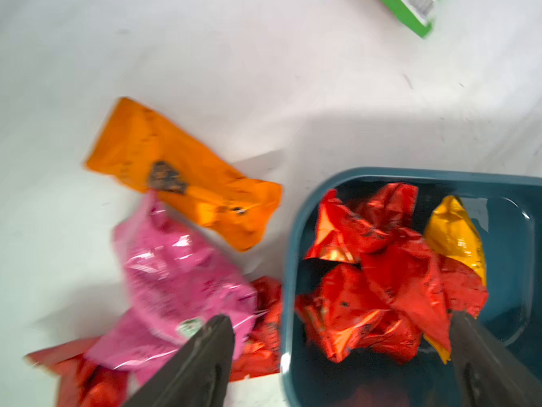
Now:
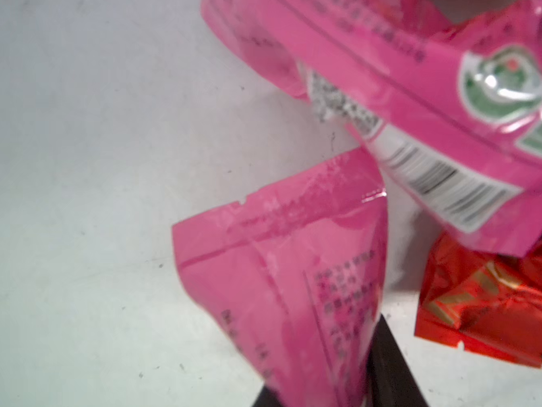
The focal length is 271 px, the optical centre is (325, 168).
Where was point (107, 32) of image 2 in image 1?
[17, 247]
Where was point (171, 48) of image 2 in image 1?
[56, 249]
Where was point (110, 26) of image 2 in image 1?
[19, 244]
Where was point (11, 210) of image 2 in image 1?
out of view
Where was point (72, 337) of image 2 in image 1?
out of view
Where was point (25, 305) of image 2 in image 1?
out of view
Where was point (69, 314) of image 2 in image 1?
out of view
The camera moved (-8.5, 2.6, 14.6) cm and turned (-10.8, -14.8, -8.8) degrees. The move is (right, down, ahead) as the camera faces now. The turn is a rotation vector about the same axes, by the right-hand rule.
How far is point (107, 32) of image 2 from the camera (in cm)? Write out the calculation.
In image 1: (17, 247)
Lens distortion: small, but non-square pixels can throw off triangulation
Depth by eye ≈ 9.2 cm
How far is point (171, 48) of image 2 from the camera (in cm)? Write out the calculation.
In image 1: (56, 249)
Lens distortion: small, but non-square pixels can throw off triangulation
Depth by eye ≈ 9.1 cm
